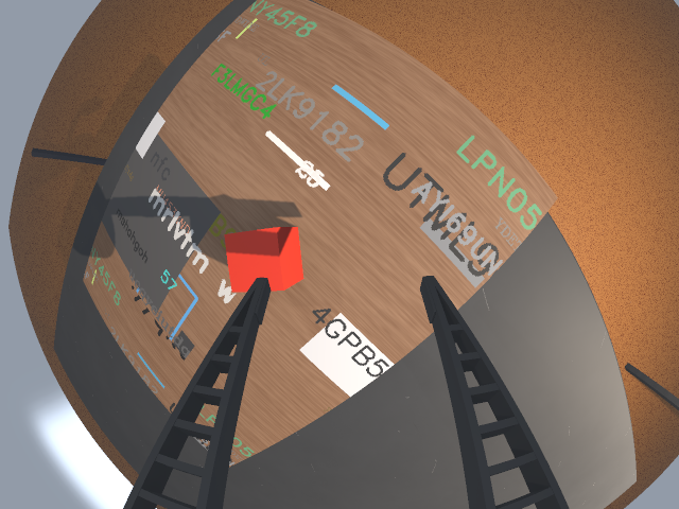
Query: Depth of the cube at (264, 258) from the viewer?
Result: approx. 14 centimeters
Query: Depth of the spot at pixel (402, 100) from the viewer?
Result: approx. 15 centimeters
Query: Depth of the spot at pixel (364, 59) from the viewer?
Result: approx. 15 centimeters
